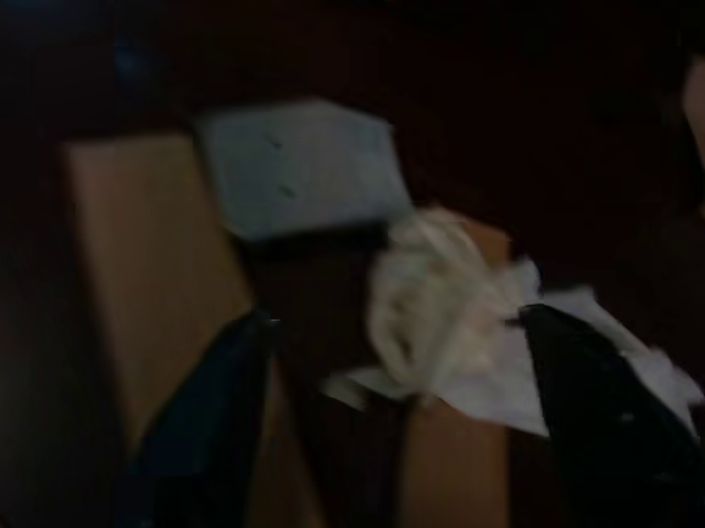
Input: So how far away from us is the point at column 656, row 407 in this picture?
Output: 2.8 inches
Input: How far away from the viewer does the crumpled tissue at column 447, row 311 sit?
Output: 6.9 inches
Input: Tell me how far into the scene the point at column 85, row 207 sits, measured from the camera.
Output: 6.5 inches
Input: Measure the point at column 432, row 324 to the crumpled tissue at column 447, row 311, straight line.
Output: 0.3 inches
Input: Less than 20 inches between the lens and the point at column 90, row 211? (Y/N)
Output: Y
